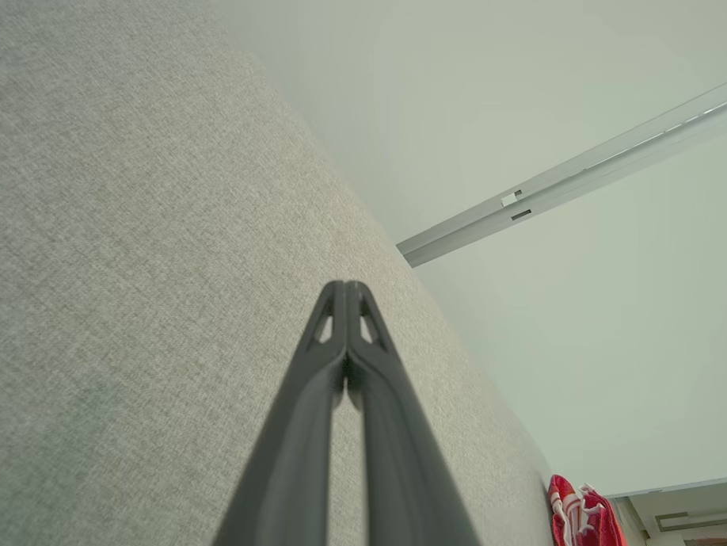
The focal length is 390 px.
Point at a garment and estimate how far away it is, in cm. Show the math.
Pixel: (588, 530)
Edges: (552, 528), (616, 519)
Apparent size = sqrt((616 - 552)**2 + (528 - 519)**2) = 65 px
True size ~ 7.5 cm
Distance = focal length * true size / apparent size = 390 * 7.5 / 65 = 45.0 cm
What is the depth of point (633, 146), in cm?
59.8
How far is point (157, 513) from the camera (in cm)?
13.9
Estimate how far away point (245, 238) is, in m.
0.23
